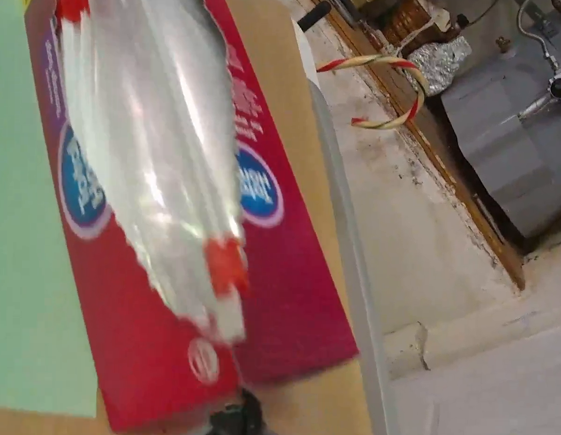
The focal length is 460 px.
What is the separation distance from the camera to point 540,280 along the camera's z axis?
4.873 ft

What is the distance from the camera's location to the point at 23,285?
0.16m

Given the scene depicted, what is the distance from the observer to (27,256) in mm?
168

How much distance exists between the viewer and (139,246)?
0.14m

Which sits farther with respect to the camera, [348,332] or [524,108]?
[524,108]

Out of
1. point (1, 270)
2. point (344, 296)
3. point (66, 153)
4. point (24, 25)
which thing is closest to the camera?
point (1, 270)

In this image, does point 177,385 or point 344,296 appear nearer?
point 177,385

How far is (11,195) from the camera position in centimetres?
17.6

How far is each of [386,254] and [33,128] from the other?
4.760ft

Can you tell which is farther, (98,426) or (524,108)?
(524,108)

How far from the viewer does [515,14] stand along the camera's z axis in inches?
64.57

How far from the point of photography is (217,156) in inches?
6.04

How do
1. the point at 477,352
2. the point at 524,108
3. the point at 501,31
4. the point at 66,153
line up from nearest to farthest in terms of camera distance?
1. the point at 66,153
2. the point at 524,108
3. the point at 477,352
4. the point at 501,31

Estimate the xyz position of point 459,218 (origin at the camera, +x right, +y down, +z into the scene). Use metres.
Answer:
(0.550, -0.008, 1.427)

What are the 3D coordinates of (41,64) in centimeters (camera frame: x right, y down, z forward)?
(-11.2, -7.5, 21.1)

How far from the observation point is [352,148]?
4.668 feet

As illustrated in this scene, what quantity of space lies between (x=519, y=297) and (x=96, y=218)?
157.8cm

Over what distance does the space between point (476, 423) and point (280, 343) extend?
1.28 m

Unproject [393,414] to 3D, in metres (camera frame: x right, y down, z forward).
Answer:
(0.076, 0.125, 0.285)

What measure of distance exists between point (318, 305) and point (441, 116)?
1.57m

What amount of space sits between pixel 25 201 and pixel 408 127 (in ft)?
4.27

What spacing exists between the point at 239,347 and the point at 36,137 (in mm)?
142

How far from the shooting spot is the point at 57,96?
196mm
